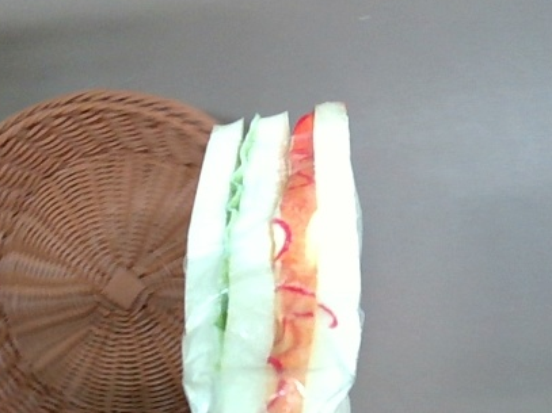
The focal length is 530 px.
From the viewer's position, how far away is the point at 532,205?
1.312 ft

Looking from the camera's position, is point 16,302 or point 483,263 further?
point 16,302

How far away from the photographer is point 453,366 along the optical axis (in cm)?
40.6

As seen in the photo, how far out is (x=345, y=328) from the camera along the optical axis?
139 mm

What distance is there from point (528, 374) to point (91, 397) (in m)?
0.350

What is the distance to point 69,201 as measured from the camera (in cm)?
42.5

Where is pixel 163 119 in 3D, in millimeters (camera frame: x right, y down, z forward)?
(-77, -59, 371)

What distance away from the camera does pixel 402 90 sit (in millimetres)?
412

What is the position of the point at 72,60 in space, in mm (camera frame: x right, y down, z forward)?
(-164, -118, 442)

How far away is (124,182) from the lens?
0.420 m

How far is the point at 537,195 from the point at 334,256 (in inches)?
12.32

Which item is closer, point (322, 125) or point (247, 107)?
point (322, 125)

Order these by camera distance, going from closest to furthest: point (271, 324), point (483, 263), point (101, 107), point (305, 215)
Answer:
point (271, 324) → point (305, 215) → point (101, 107) → point (483, 263)

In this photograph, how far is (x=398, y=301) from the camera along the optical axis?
41.1 centimetres

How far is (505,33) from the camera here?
403mm

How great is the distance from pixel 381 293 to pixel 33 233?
0.923 feet

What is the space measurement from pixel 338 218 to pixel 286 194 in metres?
0.018

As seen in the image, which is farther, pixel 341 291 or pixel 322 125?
pixel 322 125

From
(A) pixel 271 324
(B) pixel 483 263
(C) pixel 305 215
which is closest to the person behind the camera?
(A) pixel 271 324

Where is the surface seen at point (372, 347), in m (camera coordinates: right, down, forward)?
(0.077, 0.113, 0.413)

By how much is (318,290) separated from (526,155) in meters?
0.322

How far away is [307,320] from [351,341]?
13mm

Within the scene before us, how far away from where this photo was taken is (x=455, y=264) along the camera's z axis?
406 millimetres
